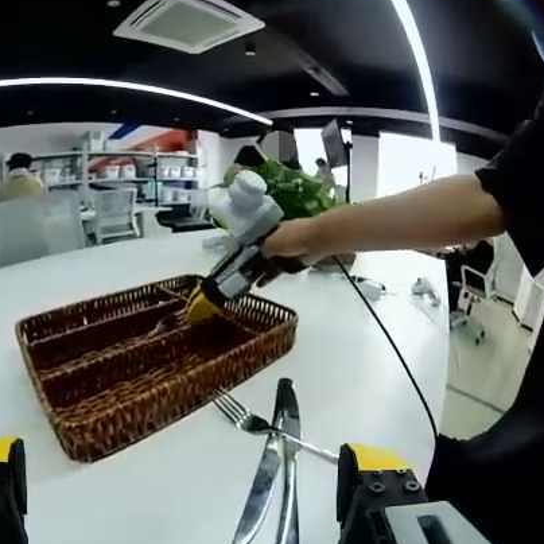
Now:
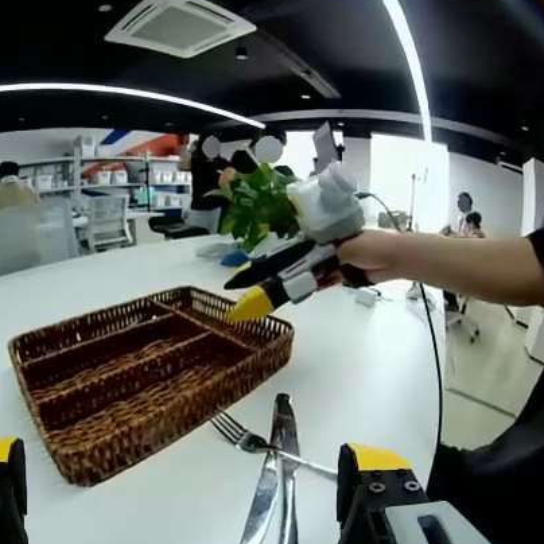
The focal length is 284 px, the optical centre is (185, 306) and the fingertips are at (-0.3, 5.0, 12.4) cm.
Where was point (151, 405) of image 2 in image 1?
[155, 385]
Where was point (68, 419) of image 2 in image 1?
[72, 397]
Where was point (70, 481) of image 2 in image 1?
[72, 456]
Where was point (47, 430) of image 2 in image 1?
[51, 405]
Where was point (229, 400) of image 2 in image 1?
[232, 382]
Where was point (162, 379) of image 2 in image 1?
[166, 361]
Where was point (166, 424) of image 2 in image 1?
[169, 403]
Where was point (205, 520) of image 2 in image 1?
[205, 498]
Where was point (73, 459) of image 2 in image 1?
[75, 433]
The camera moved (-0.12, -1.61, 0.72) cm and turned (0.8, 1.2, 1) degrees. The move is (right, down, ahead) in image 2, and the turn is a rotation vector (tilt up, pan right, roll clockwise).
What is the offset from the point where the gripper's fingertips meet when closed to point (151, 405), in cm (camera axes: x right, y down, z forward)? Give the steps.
Same point in image 1: (155, 385)
Lens distortion: too large to triangulate
Depth by eye ≈ 31.1 cm
Right of the camera ≈ -3.9 cm
Down from the camera ≈ 11.4 cm
Offset = (right, down, depth) - fingertips = (-3.9, 11.4, 31.1) - (-0.3, 5.0, 12.4) = (-3.6, 6.4, 18.7) cm
If I closed now, would that point be between the fingertips? no
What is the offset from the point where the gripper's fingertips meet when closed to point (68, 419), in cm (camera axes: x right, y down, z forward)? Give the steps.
Same point in image 1: (72, 397)
Lens distortion: too large to triangulate
Depth by eye ≈ 27.3 cm
Right of the camera ≈ -12.7 cm
Down from the camera ≈ 12.2 cm
Offset = (right, down, depth) - fingertips = (-12.7, 12.2, 27.3) - (-0.3, 5.0, 12.4) = (-12.4, 7.2, 14.9) cm
If I closed now, would that point be between the fingertips? no
